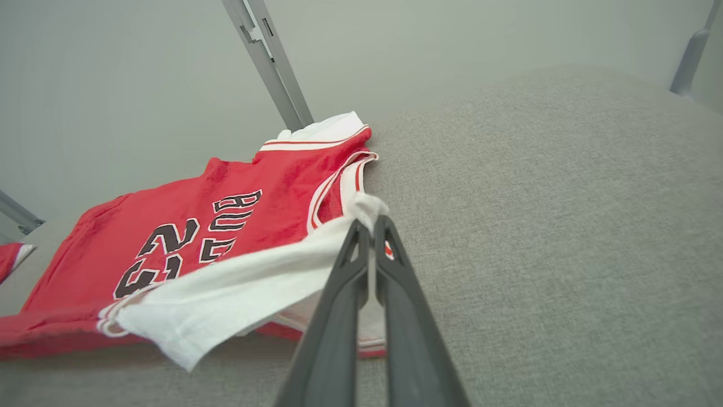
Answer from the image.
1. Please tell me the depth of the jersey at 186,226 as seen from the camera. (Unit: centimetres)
30.2 cm
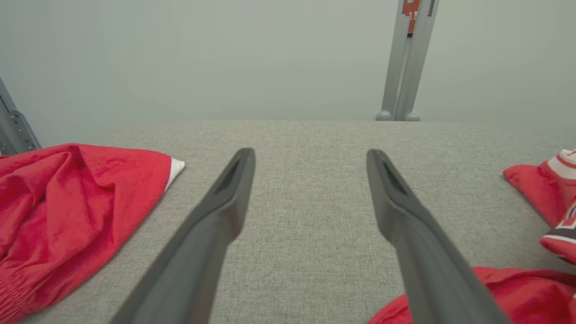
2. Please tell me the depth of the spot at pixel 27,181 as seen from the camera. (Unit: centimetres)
22.4 cm
